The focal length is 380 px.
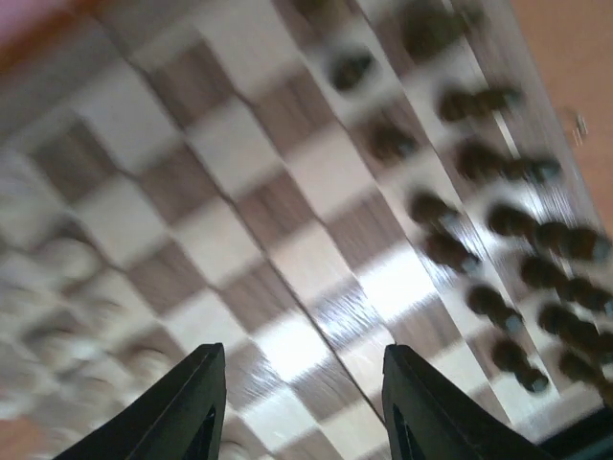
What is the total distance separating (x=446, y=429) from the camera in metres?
0.056

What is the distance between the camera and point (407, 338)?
18.4cm

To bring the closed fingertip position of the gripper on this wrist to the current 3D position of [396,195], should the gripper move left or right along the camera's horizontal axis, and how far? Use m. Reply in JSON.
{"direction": "right", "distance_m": 0.041}

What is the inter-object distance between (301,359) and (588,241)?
127mm

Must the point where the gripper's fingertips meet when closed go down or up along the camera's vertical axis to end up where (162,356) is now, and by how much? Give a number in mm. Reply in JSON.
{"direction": "down", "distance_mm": 24}

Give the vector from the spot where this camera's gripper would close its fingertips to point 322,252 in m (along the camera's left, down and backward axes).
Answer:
(-0.008, -0.025, -0.075)

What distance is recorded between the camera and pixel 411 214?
0.170 meters

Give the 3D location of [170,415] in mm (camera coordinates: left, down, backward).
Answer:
(22, 30, -60)

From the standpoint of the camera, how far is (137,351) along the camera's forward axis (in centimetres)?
17.6

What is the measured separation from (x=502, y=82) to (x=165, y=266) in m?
0.168

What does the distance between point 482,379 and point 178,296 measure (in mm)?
159

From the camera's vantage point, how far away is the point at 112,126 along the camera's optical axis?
0.500 ft

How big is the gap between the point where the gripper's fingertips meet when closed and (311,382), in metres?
0.099

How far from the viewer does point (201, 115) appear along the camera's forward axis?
15.4 cm

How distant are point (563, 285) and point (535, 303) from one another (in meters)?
0.031

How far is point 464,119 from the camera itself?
5.95 inches

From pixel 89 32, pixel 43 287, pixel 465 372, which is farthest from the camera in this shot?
pixel 465 372

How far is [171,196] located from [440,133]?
0.119 m

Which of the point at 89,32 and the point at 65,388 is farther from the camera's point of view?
the point at 65,388

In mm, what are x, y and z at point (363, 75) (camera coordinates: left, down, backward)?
(-24, -63, -149)

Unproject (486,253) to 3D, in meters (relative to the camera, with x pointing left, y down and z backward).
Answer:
(-0.087, 0.010, -0.177)

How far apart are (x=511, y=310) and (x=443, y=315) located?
0.106 ft

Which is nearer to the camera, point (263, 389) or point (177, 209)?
point (177, 209)

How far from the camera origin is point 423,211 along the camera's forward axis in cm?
16.4

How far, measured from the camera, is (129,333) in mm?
173

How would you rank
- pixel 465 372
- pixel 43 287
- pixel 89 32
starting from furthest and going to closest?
pixel 465 372
pixel 43 287
pixel 89 32
